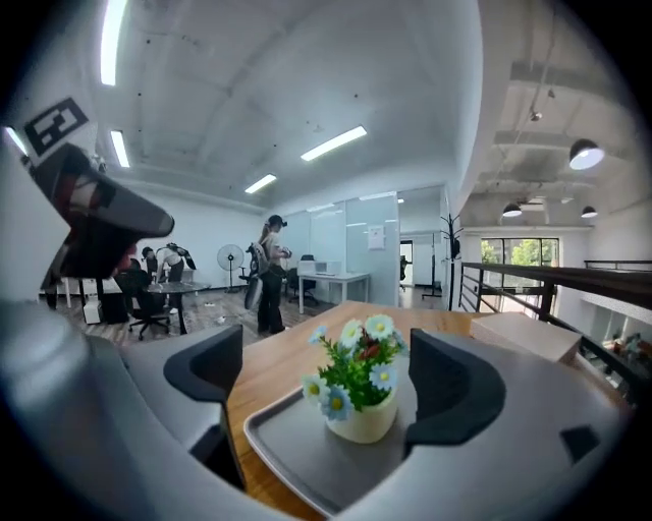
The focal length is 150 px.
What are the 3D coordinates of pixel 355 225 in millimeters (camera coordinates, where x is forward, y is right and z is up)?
(3317, 686, 687)

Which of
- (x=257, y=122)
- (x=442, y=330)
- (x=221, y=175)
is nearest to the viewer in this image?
(x=442, y=330)

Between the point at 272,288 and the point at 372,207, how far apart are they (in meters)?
2.518

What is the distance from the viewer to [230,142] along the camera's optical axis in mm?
2937

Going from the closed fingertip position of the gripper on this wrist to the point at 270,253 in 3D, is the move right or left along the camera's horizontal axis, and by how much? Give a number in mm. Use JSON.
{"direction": "left", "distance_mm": 699}

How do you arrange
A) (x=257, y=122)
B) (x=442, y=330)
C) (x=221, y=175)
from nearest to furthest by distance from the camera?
(x=442, y=330) → (x=257, y=122) → (x=221, y=175)

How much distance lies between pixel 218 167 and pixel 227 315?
4346 millimetres

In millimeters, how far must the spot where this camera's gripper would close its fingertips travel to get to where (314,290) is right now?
3964

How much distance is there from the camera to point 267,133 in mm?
2826

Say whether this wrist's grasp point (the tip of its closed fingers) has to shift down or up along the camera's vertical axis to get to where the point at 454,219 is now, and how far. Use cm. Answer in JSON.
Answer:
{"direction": "up", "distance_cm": 67.0}

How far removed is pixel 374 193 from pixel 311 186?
74.81 inches

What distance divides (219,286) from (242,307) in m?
2.185

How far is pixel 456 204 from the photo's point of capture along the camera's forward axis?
2115 mm

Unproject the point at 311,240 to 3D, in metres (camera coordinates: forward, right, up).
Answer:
(4.089, -0.340, 0.425)

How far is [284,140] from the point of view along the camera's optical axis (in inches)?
121.53

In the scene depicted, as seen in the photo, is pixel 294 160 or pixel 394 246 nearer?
pixel 394 246

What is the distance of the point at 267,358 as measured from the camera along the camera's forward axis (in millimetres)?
386

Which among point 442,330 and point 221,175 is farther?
point 221,175

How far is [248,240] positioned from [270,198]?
1.724 meters

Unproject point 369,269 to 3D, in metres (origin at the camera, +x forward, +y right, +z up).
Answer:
(3.111, 0.941, -0.264)

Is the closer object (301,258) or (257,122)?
(257,122)

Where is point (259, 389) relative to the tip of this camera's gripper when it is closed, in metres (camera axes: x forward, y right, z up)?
(0.159, -0.137, -0.244)

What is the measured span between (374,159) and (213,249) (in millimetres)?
5250

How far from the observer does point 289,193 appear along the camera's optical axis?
464.6cm

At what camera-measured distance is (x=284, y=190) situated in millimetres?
4780

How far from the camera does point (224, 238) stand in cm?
460.5

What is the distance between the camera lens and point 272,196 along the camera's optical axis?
518.4 cm
